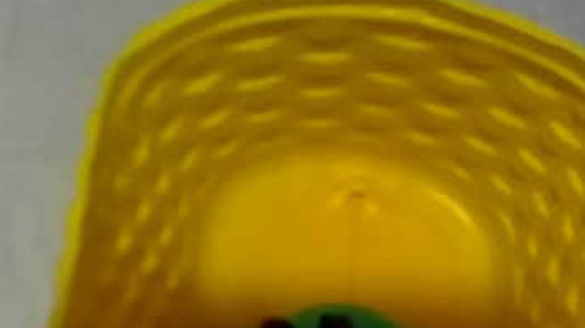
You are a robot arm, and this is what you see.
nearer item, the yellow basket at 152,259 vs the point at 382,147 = The yellow basket at 152,259.
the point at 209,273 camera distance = 26.2 cm.
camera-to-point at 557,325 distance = 23.0 cm.
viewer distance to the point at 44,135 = 28.4 cm.
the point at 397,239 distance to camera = 27.6 cm.
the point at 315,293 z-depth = 26.5 cm.
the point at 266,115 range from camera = 25.1 cm.
